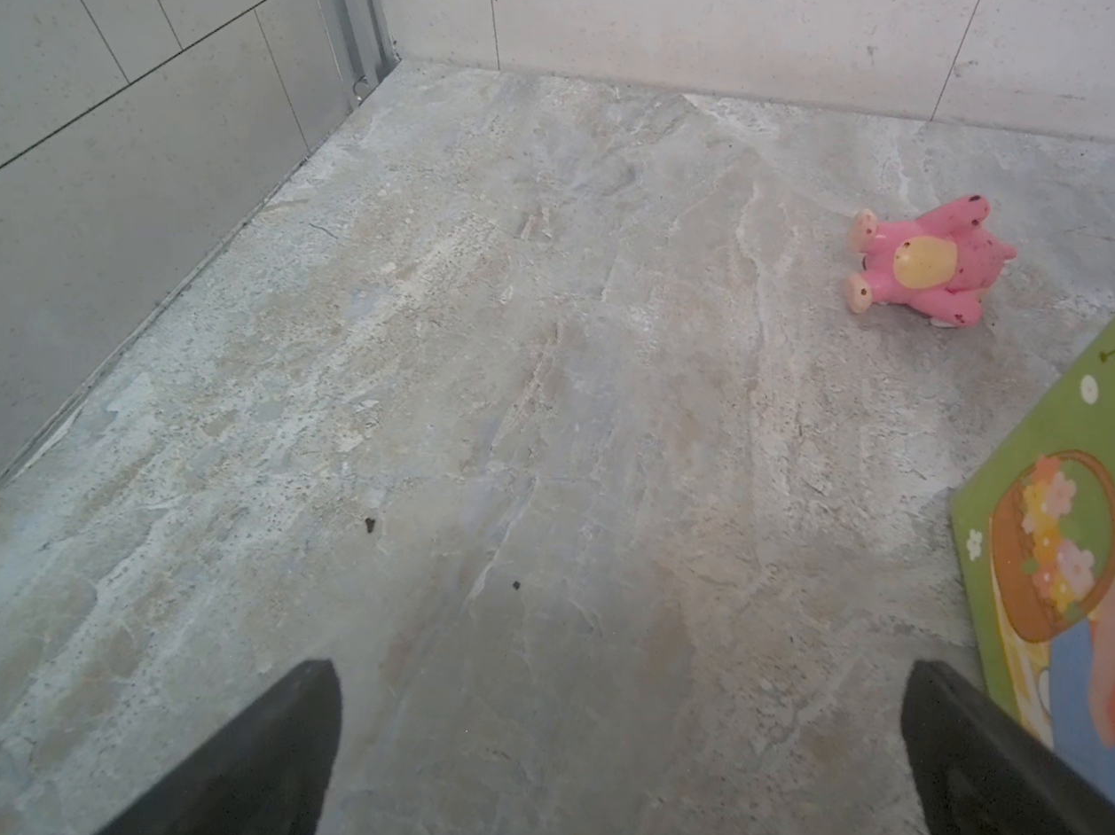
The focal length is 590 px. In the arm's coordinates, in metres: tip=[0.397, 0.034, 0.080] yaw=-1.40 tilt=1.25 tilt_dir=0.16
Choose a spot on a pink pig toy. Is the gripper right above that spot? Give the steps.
Pink pig toy: at (935, 258)
Going straight down, the gripper lands at: (619, 775)
Gap right in the image ≈ 0.123 m
Gap up in the image ≈ 0.152 m
Image right, in the arm's axes = (cos(yaw), sin(yaw)) = (cos(-1.40), sin(-1.40)) = (0.170, -0.985)
Image up, in the arm's axes = (-sin(yaw), cos(yaw)) = (0.985, 0.170)
Move = gap right * image right + gap up * image up = 0.123 * (0.170, -0.985) + 0.152 * (0.985, 0.170) = (0.171, -0.095) m
Target = tip + move = (0.397, 0.034) + (0.171, -0.095) = (0.568, -0.061) m
Distance to move = sqrt(0.171^2 + (-0.095)^2) = 0.196 m
Lined up (within 0.02 m)? 0.196 >= 0.02, so no
